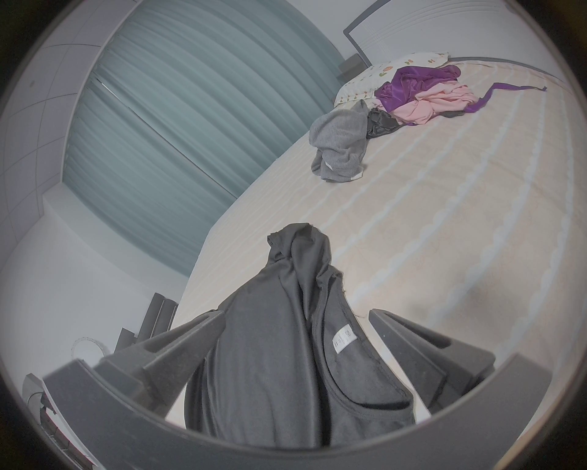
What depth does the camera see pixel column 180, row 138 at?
About 113.6 centimeters
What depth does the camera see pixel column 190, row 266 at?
About 211.4 centimeters
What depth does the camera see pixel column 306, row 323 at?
About 20.6 centimeters
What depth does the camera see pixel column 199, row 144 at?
About 121.5 centimeters
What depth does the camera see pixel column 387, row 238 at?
About 20.0 centimeters
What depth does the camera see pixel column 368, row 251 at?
About 21.0 centimeters
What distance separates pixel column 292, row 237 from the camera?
About 29.8 centimeters
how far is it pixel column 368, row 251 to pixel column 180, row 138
About 174.5 centimeters
